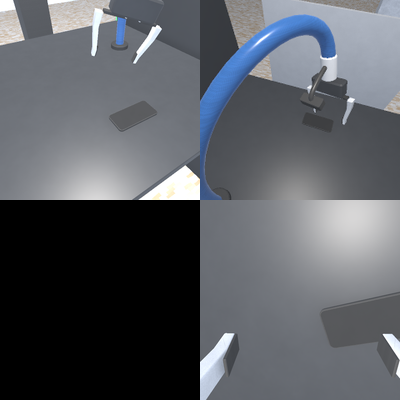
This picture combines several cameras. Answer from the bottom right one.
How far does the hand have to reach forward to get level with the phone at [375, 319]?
0.140m
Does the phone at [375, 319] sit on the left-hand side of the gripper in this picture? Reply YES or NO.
NO
